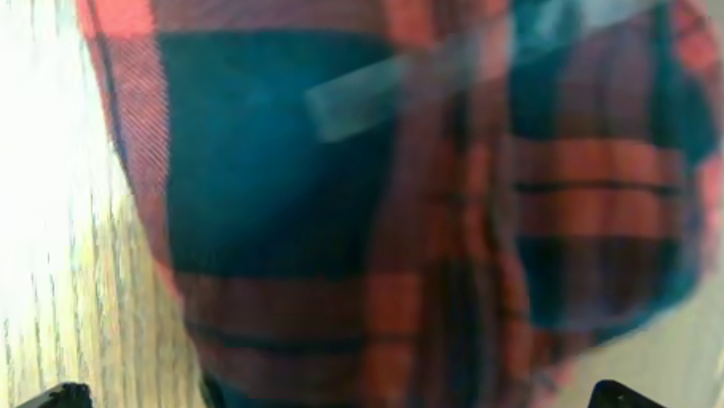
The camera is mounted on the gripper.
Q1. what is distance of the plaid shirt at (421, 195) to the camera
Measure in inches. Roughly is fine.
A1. 5 inches

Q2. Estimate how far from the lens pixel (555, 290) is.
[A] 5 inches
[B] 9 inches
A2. [A] 5 inches

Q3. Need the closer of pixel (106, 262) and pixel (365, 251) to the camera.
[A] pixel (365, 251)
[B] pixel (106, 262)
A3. [A] pixel (365, 251)

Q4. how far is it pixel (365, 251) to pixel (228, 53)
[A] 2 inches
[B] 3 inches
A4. [A] 2 inches

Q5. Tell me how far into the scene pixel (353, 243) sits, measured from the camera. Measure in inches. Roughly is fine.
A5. 4 inches

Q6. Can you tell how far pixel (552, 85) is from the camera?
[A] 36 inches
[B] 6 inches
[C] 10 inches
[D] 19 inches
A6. [B] 6 inches

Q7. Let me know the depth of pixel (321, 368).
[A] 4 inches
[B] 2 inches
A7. [A] 4 inches

